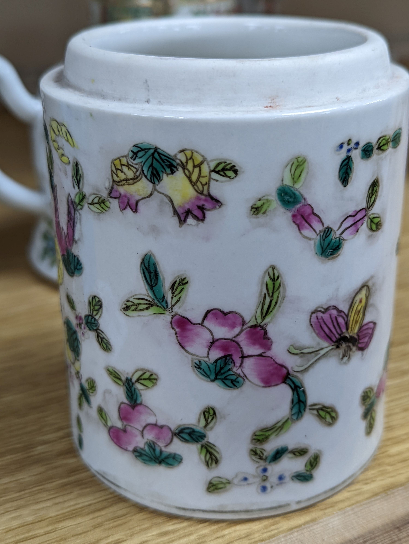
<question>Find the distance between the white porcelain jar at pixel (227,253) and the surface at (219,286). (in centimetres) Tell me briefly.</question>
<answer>They're about 0.9 cm apart.</answer>
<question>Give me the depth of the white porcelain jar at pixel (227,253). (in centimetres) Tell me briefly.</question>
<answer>Approximately 25.9 cm.</answer>
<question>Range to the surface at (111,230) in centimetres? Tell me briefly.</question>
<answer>Depth: 26.6 cm.</answer>
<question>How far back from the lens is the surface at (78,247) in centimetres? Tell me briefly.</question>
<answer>Approximately 27.8 cm.</answer>
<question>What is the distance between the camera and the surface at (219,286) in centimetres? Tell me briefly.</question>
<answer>26.2 cm.</answer>
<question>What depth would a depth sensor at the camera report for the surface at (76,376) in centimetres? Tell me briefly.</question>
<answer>That's 30.1 cm.</answer>
